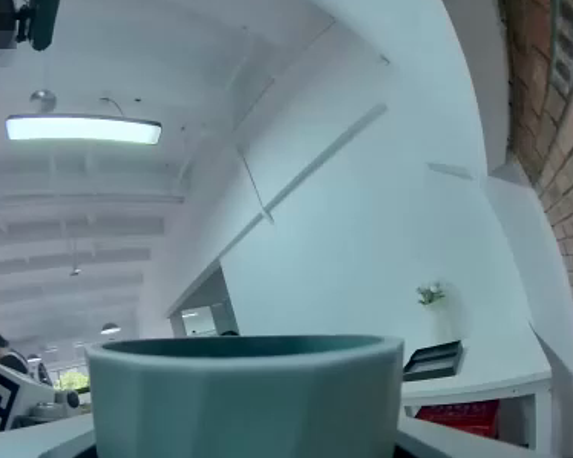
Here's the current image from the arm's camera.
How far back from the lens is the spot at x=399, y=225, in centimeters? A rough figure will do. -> 132 centimeters.
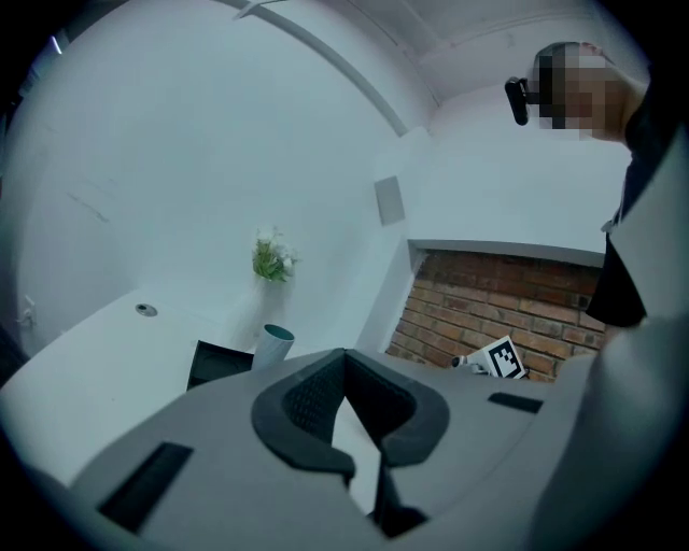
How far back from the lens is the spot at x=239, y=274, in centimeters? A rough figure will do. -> 49 centimeters.
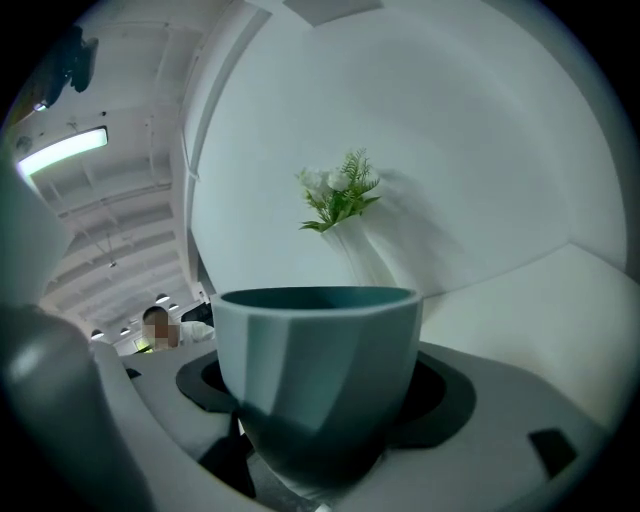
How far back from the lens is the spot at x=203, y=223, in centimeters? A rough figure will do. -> 117 centimeters.
